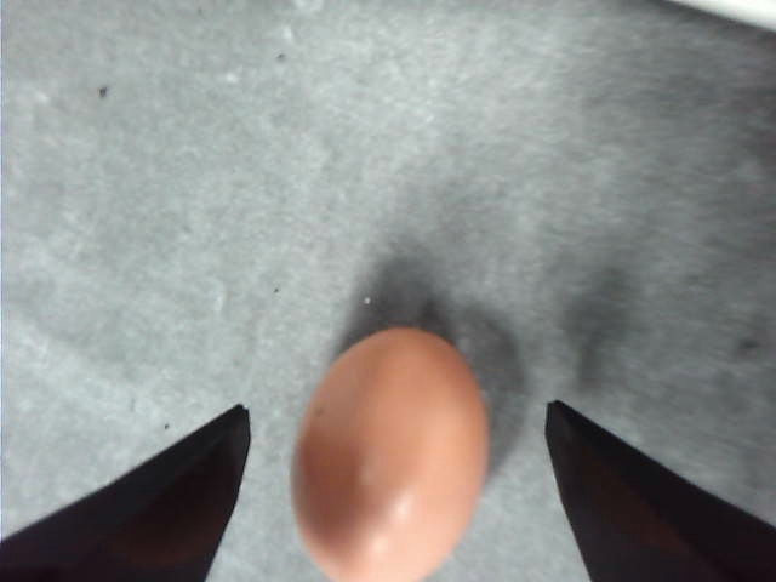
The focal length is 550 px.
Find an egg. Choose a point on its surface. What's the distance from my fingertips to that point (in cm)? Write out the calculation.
Where the fingertips would meet: at (402, 420), depth ≈ 12.3 cm
Egg: at (391, 455), depth ≈ 11.0 cm
Ahead = object depth − fingertip depth = 11.0 − 12.3 = -1.3 cm
Right of the fingertips ≈ -0.2 cm
Down from the fingertips ≈ 0.4 cm
Total distance = √(ahead² + right² + down²) = √((-1.3)² + (-0.2)² + 0.4²) = 1.4 cm
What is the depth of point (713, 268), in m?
0.133
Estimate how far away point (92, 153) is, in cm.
16.9
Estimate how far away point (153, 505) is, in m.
0.083
